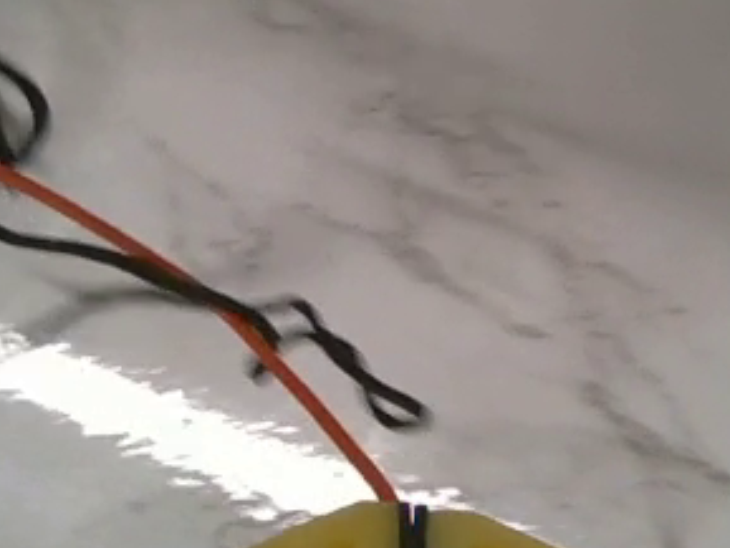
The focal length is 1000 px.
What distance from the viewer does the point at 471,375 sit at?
17.1 centimetres

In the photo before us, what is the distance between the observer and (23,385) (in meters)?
0.189

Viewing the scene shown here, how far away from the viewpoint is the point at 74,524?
193 mm

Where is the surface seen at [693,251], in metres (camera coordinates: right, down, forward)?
(0.053, -0.004, 0.159)

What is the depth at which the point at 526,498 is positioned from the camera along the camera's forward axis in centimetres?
17.4

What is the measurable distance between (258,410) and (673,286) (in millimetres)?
75

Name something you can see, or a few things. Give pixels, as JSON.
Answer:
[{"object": "red-orange cable", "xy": [102, 228]}]

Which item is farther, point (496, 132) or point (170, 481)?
point (170, 481)

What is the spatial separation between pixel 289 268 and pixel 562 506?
6.2 centimetres

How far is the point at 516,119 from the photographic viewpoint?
0.160 metres

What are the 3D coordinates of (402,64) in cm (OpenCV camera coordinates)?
(0.6, -3.5, 16.2)

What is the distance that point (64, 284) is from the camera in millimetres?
183

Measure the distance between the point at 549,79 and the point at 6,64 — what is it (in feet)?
0.311

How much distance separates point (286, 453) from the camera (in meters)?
0.181

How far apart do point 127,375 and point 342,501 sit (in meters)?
0.045

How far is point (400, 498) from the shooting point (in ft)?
0.587

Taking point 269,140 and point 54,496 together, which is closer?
point 269,140
